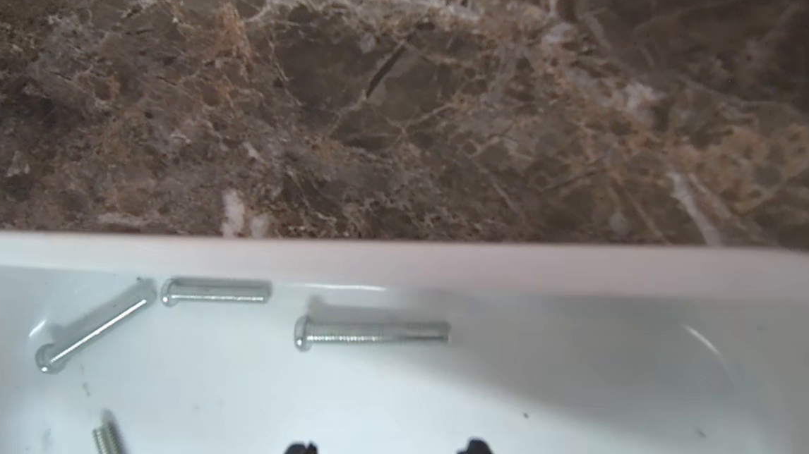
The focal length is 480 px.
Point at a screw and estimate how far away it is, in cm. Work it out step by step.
Position in the image: (310, 330)
Edge pixels: (295, 333), (449, 333)
Size in pixels = 449 − 295 = 154 px
Actual size ≈ 4.5 cm
Depth = focal length × actual size / size in pixels = 480 × 4.5 / 154 = 14.0 cm
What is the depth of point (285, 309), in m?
0.141
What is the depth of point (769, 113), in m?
0.116
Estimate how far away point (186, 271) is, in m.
0.147
